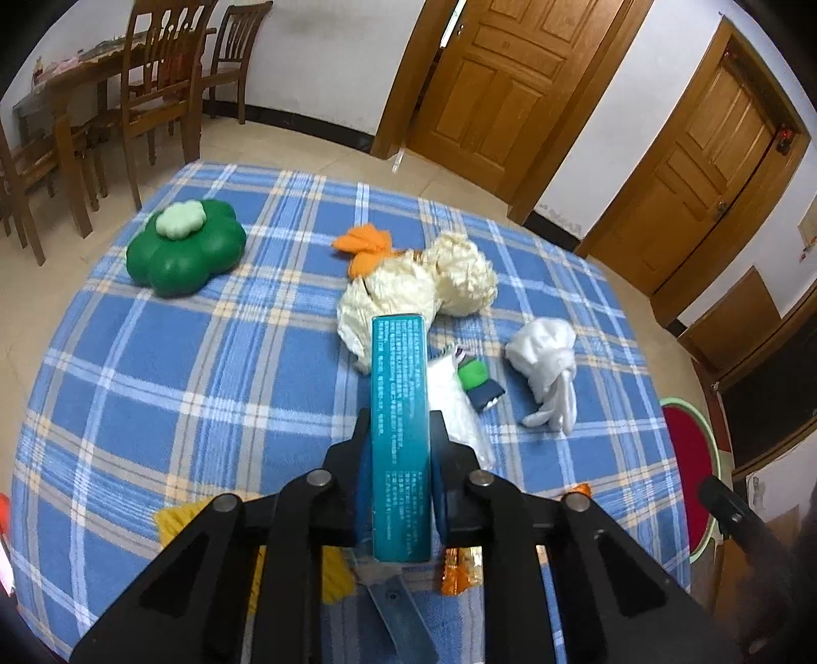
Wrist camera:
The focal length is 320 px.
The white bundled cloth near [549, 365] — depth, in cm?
19 centimetres
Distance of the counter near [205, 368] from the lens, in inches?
6 inches
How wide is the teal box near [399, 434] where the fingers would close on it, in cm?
2 centimetres
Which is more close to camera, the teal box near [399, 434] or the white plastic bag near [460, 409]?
the teal box
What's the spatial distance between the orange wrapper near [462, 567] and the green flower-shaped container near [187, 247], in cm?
25 centimetres
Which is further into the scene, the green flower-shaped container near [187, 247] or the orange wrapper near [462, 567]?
the green flower-shaped container
